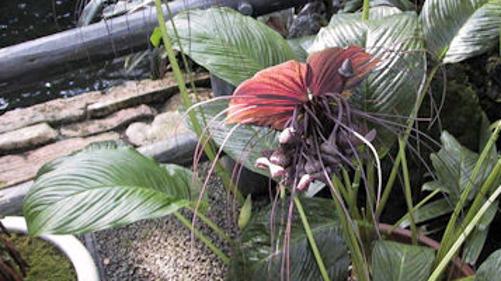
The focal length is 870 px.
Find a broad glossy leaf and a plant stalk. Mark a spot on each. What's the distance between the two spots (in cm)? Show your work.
Broad glossy leaf: at (104, 191), depth ≈ 139.1 cm
Plant stalk: at (183, 85), depth ≈ 150.6 cm
Gap across the image ≈ 20.8 cm
Depth gap = 150.6 - 139.1 = 11.5 cm
Total distance = √(gap across the image² + depth gap²) = √(20.8² + 11.5²) = 23.8 cm
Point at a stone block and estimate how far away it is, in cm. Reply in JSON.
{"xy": [108, 122], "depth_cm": 244.1}
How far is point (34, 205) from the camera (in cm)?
136.7
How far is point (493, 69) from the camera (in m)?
2.012
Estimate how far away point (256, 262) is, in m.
1.473
